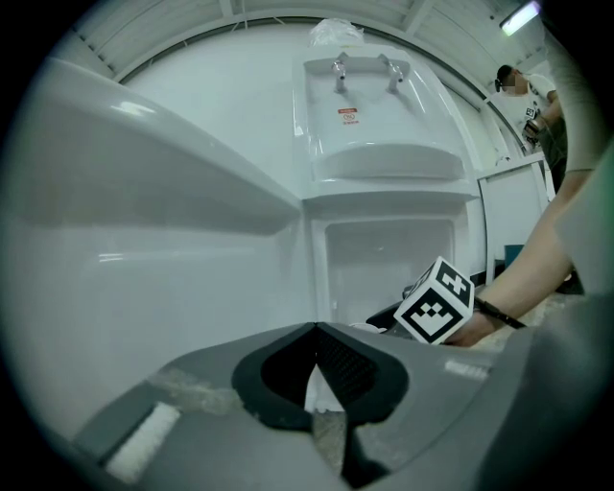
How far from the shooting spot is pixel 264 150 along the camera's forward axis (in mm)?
474

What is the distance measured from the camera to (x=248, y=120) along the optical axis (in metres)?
0.423

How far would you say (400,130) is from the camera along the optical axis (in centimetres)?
50.7

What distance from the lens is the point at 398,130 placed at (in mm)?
507

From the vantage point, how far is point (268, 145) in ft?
1.582
